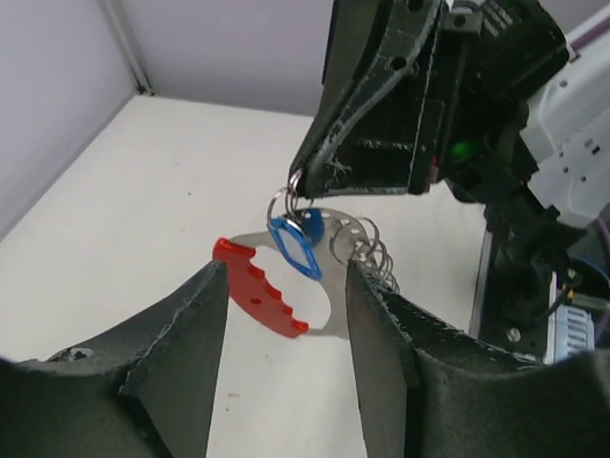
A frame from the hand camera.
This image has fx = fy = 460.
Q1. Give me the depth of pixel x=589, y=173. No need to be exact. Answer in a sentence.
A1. Pixel x=589, y=173 has a depth from the camera of 415mm.

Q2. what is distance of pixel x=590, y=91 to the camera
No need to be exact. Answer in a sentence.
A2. From where the picture was taken, pixel x=590, y=91 is about 324mm away.

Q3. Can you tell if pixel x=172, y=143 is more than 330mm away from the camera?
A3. Yes

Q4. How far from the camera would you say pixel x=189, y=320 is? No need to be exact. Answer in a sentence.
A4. Measured from the camera, pixel x=189, y=320 is 93mm away.

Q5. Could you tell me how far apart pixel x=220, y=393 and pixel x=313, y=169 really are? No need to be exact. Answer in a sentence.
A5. distance from pixel x=220, y=393 to pixel x=313, y=169 is roughly 406mm

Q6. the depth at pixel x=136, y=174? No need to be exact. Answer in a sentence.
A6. Measured from the camera, pixel x=136, y=174 is 764mm away.

